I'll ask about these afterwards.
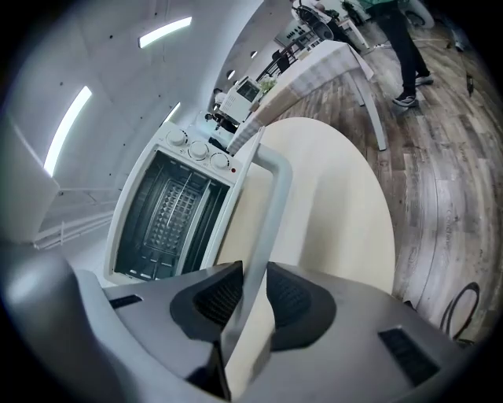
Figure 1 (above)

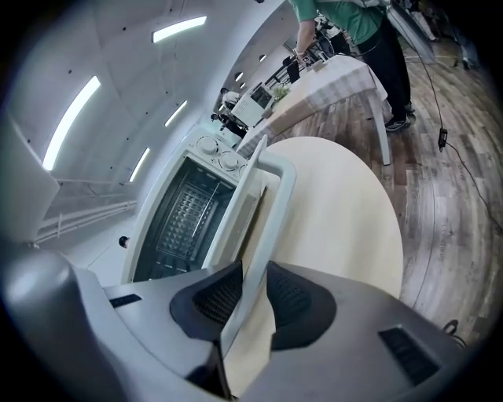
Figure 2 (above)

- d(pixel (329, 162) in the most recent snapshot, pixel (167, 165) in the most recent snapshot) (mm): 352
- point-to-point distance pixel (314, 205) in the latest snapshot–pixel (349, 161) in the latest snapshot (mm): 118
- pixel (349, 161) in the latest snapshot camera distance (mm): 202
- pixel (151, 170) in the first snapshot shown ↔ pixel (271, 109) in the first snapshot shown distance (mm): 720
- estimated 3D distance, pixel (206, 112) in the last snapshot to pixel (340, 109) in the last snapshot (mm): 5411
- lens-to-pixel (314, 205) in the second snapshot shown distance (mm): 232
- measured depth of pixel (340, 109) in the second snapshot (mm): 1332
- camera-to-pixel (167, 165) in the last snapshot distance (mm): 206
